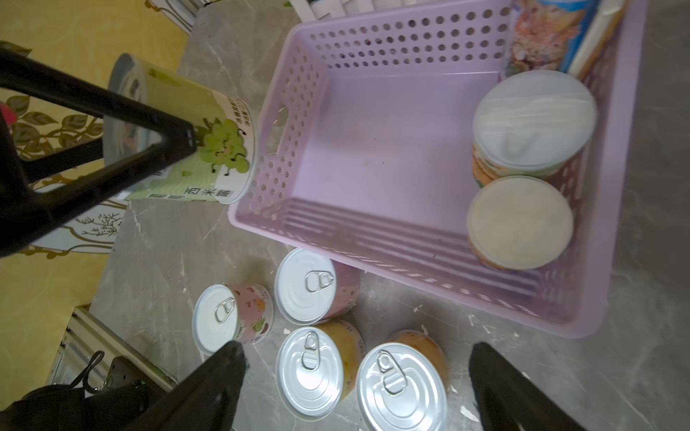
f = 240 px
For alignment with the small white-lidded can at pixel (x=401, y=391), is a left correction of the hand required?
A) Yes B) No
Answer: B
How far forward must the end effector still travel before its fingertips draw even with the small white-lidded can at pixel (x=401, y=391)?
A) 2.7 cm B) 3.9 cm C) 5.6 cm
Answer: C
